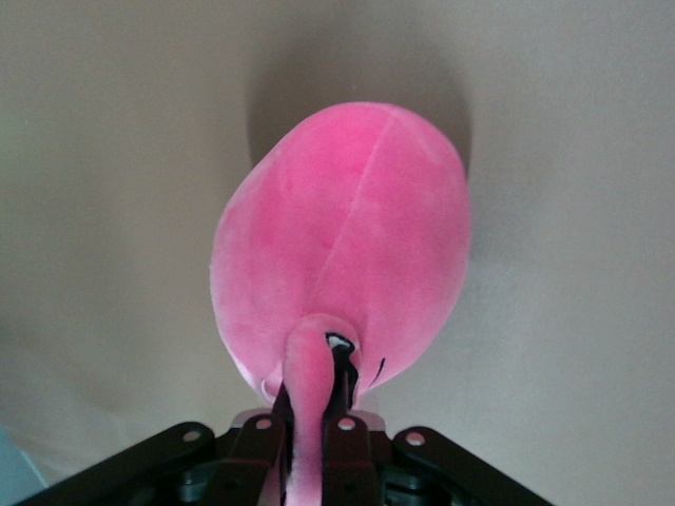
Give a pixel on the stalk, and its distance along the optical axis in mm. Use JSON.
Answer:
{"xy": [308, 405], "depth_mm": 135}

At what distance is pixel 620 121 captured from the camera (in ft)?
0.71

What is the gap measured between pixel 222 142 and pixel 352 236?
0.589ft

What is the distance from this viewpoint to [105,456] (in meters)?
0.70

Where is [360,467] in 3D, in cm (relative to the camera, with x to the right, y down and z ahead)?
(0.4, 4.8, 9.3)

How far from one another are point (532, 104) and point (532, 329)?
16.1cm

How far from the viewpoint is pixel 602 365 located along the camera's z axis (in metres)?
0.30

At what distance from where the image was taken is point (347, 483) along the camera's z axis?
87 mm

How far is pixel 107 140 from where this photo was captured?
33.4cm

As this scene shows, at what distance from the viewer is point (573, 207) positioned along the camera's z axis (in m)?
0.25

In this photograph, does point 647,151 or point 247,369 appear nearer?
point 247,369

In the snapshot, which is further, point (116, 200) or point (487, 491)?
point (116, 200)

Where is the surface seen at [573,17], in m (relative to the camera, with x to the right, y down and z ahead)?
(0.115, -0.119, 0.200)

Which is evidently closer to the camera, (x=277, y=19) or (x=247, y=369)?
(x=247, y=369)

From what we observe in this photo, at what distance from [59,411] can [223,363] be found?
16.44 inches

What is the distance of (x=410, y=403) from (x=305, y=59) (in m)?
0.30

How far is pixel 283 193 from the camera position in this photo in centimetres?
18.2

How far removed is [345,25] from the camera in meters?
0.23
